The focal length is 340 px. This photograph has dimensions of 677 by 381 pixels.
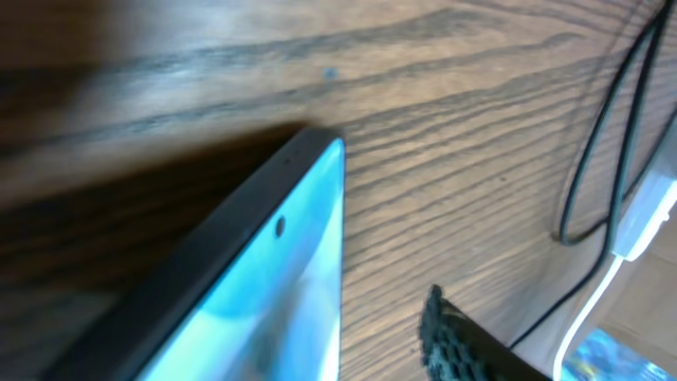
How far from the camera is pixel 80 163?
0.060m

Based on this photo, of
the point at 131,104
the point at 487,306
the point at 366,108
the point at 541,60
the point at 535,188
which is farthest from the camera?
the point at 487,306

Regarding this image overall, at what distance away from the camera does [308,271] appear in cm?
7.6

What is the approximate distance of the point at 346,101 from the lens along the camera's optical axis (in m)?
0.087

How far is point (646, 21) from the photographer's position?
17.7 cm

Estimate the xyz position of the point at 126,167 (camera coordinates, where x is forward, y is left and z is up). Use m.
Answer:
(0.064, 0.040, 0.004)

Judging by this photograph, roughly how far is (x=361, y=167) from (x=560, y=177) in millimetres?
161

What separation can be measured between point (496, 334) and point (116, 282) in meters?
0.285

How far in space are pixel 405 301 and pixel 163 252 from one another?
0.110m

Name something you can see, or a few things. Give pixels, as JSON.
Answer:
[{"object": "white cord", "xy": [584, 314]}]

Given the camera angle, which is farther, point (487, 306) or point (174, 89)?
point (487, 306)

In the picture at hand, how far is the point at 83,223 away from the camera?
6.4 centimetres

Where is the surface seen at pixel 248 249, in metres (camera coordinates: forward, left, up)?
(0.054, 0.014, -0.009)

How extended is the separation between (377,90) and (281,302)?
0.058m

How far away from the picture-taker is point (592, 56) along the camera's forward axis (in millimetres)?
159

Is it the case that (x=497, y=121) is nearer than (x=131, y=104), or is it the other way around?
(x=131, y=104)

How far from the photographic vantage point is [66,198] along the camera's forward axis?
0.060 metres

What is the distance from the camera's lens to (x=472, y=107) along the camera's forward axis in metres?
0.120
